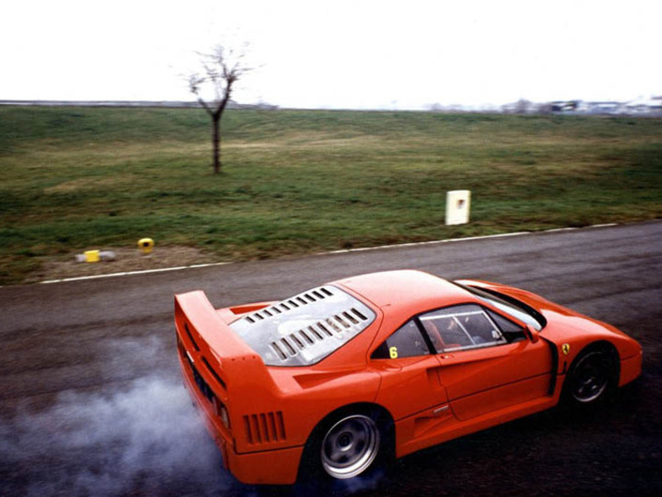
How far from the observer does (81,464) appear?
12.4ft

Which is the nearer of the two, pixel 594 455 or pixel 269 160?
pixel 594 455

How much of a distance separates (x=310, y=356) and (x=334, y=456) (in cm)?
69

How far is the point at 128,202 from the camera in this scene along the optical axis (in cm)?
1615

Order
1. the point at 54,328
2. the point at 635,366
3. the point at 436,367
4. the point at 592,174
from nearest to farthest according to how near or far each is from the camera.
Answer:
the point at 436,367
the point at 635,366
the point at 54,328
the point at 592,174

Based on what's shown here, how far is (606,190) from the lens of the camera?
18.4 meters

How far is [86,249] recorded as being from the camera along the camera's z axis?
10.7m

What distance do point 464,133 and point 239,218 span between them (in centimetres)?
2896

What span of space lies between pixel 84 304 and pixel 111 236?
470 centimetres

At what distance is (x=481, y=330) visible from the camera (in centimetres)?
395

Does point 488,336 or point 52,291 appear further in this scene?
point 52,291

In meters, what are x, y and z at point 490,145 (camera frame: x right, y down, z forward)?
(10.00, -6.42, 31.82)

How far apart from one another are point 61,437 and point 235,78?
1876cm

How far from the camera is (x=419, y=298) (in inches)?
153

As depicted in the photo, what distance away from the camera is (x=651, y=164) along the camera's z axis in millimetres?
24414

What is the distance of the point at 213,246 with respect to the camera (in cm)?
1083

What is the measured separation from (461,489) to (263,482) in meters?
1.36

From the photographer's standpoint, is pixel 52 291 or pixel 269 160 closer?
pixel 52 291

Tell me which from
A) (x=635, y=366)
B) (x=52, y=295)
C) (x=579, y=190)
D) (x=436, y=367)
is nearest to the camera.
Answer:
(x=436, y=367)

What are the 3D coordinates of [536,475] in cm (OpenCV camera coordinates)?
(145, 160, 359)

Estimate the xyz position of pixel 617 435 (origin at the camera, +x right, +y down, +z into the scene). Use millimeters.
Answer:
(2269, 1481, 4028)

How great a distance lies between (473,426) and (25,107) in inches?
2055

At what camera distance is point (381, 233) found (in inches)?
471
